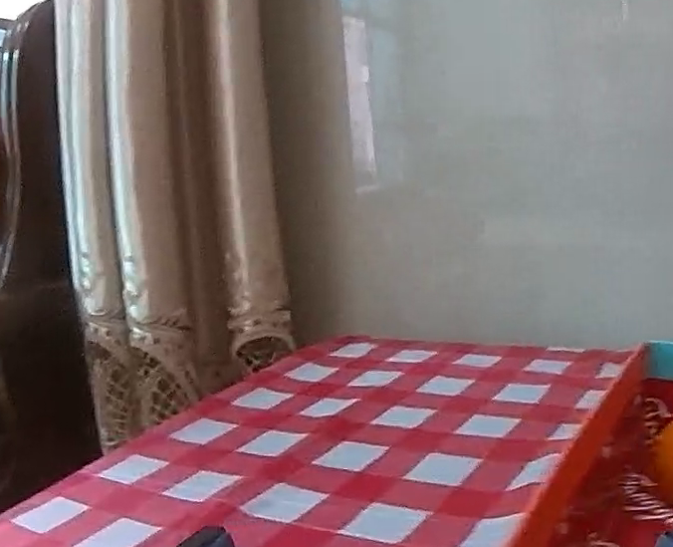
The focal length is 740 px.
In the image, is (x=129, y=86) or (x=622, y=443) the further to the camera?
(x=129, y=86)

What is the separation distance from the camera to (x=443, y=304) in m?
0.66

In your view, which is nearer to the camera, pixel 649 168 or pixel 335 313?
pixel 649 168

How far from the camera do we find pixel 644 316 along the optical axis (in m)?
0.57

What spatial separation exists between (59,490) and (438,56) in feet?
1.51

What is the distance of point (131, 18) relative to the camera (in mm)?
608

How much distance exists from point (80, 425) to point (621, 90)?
1.971ft

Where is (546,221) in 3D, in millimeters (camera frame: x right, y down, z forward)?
(172, -45, 601)

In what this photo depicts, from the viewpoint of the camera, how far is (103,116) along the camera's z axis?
0.64 meters

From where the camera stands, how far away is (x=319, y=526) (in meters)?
0.32

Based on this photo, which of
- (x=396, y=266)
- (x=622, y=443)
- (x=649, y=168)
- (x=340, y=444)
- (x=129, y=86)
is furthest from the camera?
(x=396, y=266)

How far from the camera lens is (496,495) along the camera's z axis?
0.33 meters

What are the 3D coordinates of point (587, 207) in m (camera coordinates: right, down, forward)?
(0.202, -0.056, 0.580)

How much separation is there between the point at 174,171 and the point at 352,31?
0.20m

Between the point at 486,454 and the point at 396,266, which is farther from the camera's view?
the point at 396,266

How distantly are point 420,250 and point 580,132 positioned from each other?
0.18m

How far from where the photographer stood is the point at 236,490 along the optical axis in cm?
35.9

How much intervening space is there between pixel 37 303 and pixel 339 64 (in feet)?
1.22

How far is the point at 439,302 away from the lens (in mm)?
663

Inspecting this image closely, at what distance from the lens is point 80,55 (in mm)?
635

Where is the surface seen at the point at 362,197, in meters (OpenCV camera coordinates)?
(0.024, -0.070, 0.688)

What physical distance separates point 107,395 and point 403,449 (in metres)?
0.37

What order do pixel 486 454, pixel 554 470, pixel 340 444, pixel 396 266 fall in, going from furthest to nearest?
pixel 396 266 → pixel 340 444 → pixel 486 454 → pixel 554 470
